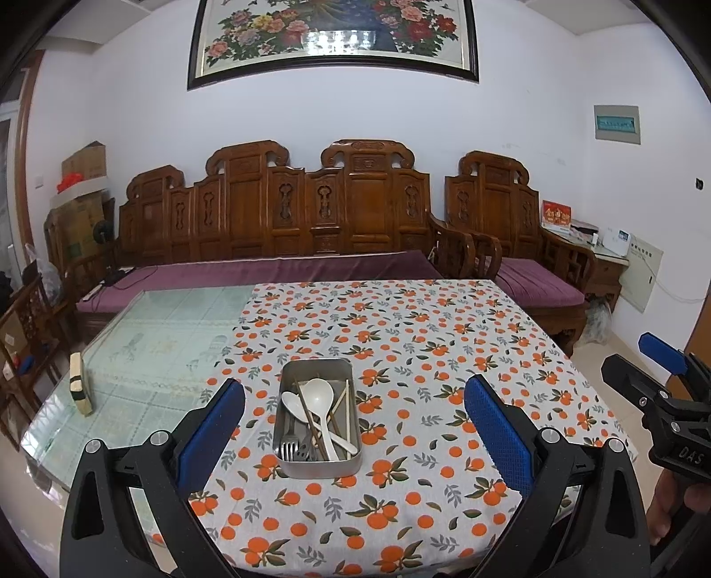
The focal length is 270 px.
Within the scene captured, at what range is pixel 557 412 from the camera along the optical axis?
15.61 inches

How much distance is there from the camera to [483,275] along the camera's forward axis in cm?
107.6

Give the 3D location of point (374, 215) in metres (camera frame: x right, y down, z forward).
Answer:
(0.108, -0.484, 1.467)

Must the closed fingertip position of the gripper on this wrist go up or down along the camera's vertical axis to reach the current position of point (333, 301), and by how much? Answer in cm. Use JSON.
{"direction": "up", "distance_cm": 3.7}

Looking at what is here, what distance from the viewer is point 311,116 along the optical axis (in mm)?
1273

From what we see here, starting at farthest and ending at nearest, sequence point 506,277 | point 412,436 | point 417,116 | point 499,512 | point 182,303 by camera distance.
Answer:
point 417,116 → point 506,277 → point 182,303 → point 412,436 → point 499,512

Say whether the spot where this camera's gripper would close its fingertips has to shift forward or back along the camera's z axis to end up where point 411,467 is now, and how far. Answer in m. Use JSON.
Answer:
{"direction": "forward", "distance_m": 0.214}

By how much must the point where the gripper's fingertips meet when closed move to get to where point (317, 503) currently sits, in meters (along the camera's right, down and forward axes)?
(-0.050, 0.236, 0.164)

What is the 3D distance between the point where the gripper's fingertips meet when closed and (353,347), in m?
0.48

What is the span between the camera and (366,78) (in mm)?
1174

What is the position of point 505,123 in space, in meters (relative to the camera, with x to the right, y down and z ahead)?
(0.960, -1.147, 1.276)

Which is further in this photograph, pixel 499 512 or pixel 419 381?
pixel 419 381

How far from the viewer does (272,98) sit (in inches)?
47.38

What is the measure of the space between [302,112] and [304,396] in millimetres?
1499

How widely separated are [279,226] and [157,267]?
2.838 feet

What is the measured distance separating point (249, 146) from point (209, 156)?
0.28 meters

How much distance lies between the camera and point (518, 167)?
1.38m

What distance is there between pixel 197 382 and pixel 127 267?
5.219 feet

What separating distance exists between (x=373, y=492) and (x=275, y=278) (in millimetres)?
1047

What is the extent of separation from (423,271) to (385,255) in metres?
0.26

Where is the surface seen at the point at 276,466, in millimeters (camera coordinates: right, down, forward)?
(-117, 244, 342)

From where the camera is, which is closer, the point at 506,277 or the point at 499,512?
the point at 499,512

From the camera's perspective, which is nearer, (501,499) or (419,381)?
(501,499)

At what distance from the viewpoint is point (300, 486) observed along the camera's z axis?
0.32 meters

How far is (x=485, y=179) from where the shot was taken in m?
1.42

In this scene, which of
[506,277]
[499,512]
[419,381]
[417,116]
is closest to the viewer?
[499,512]

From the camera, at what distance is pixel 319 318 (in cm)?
71.1
